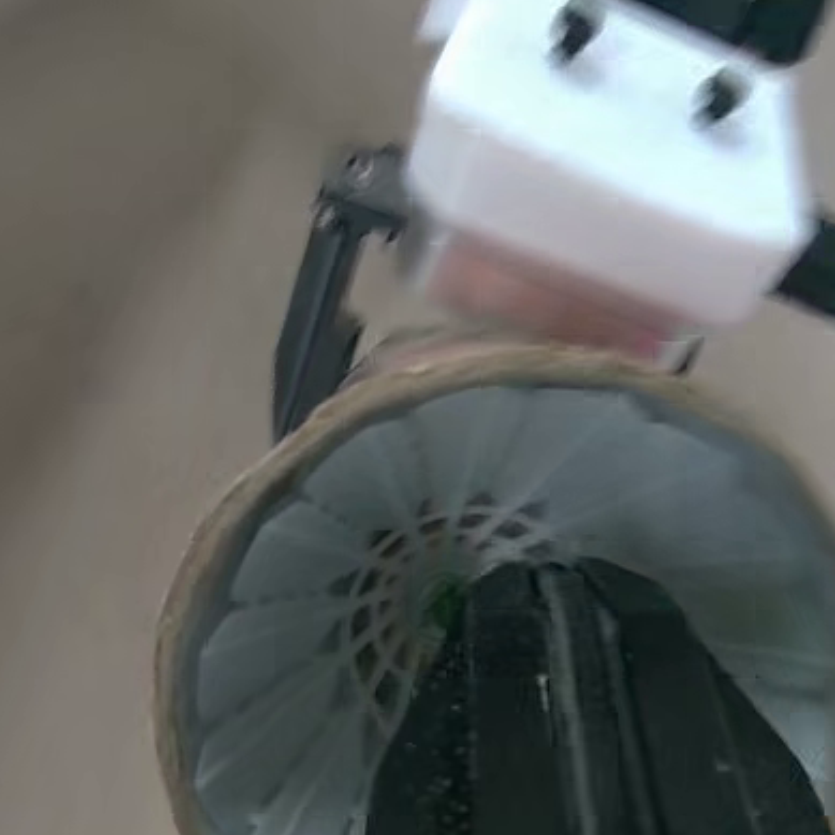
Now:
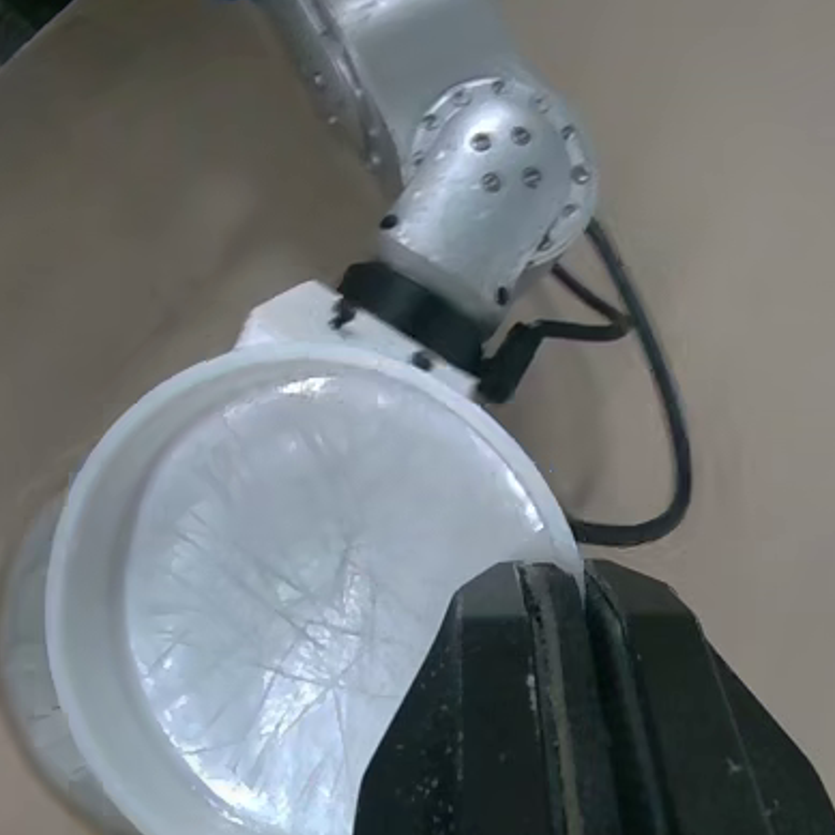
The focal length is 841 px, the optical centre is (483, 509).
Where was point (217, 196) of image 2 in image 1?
[136, 139]
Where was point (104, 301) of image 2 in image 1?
[3, 304]
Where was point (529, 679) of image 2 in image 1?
on the gripper
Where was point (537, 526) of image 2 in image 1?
moved
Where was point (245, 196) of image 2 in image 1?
[174, 134]
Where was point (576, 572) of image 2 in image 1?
on the gripper
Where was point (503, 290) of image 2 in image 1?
moved
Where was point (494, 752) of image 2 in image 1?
on the gripper
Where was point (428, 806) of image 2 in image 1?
on the gripper
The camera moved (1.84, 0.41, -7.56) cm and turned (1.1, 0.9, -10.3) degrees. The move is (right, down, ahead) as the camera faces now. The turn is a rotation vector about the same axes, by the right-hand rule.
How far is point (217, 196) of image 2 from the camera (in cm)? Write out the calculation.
Match in image 1: (136, 139)
Lens distortion: small
Without the rotation = (136, 139) rotated by (-1.1, -0.9, 10.3) degrees = (194, 99)
Shift in y = 99 - 196 = -97 px
Pixels from centre = 99 - 509 = -410 px
Depth = (focal length * move down - pixels from centre * move ahead) / shift = (841 * 0.41 - (-410) * (-7.56)) / (-97) = (344.81 - 3099.6) / (-97) = -2754.79 / (-97) = 28.4 cm
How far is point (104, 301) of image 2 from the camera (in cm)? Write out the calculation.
Match in image 1: (3, 304)
Lens distortion: small
Without the rotation = (3, 304) rotated by (-1.1, -0.9, 10.3) degrees = (31, 235)
Shift in x = 31 - 104 = -73 px
Pixels from centre = 31 - 483 = -452 px
Depth = (focal length * move right - pixels from centre * move ahead) / shift = (841 * 1.84 - (-452) * (-7.56)) / (-73) = (1547.44 - 3417.12) / (-73) = -1869.68 / (-73) = 25.6 cm
